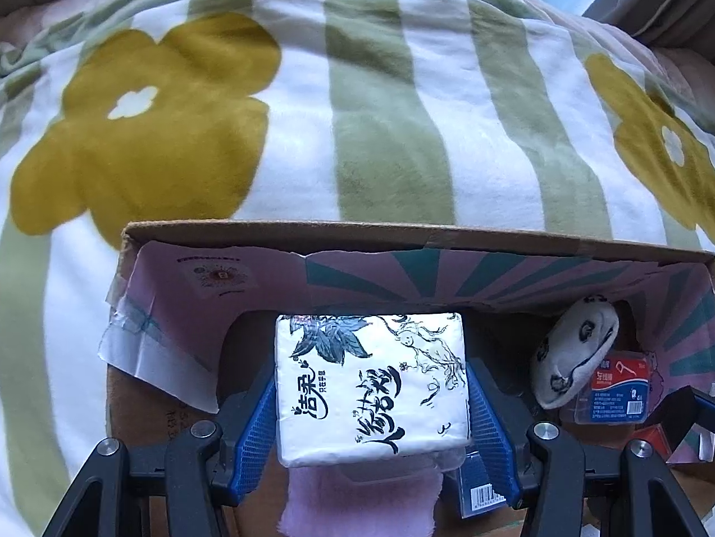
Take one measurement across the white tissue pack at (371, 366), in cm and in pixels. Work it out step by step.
Physical span ≈ 4.5 cm
Edge pixels: (371, 315), (373, 460)
Span in pixels = √((373 − 371)² + (460 − 315)²) = 145 px
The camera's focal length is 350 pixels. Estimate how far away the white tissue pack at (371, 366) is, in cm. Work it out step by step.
Distance = focal length × physical span / span in pixels = 350 × 4.5 / 145 = 10.9 cm
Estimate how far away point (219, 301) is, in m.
0.153
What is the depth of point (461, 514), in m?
0.148
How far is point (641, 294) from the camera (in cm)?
18.5
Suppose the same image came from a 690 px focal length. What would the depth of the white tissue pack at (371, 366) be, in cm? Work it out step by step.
Distance = focal length × physical span / span in pixels = 690 × 4.5 / 145 = 21.4 cm
